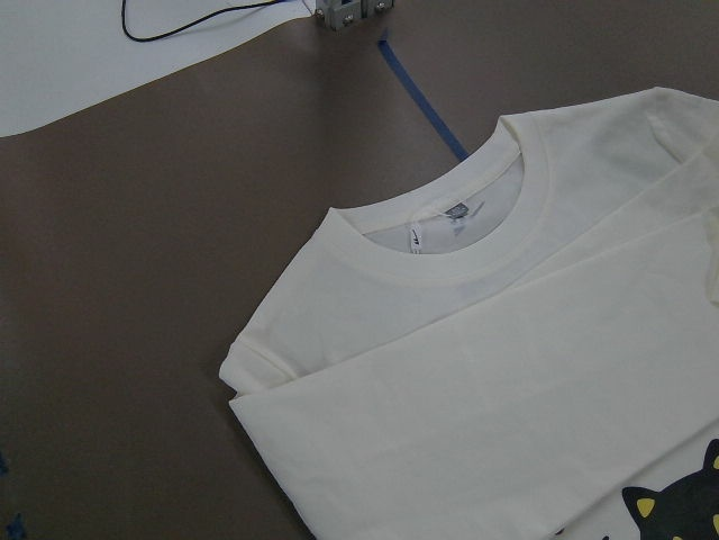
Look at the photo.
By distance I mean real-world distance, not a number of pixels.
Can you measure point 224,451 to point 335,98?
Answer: 11.6 in
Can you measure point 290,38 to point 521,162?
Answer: 9.2 in
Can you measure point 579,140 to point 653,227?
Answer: 3.6 in
